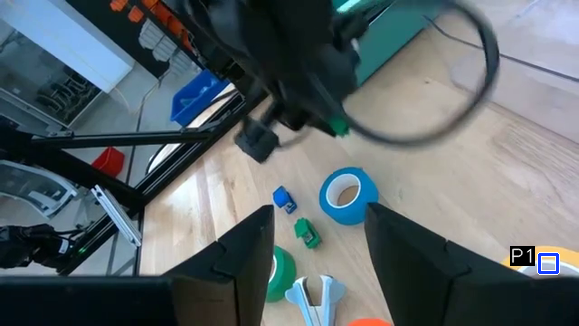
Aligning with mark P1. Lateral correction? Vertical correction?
16.1 cm right, then 7.4 cm down
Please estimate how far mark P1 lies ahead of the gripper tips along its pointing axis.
Roughly 6.4 cm
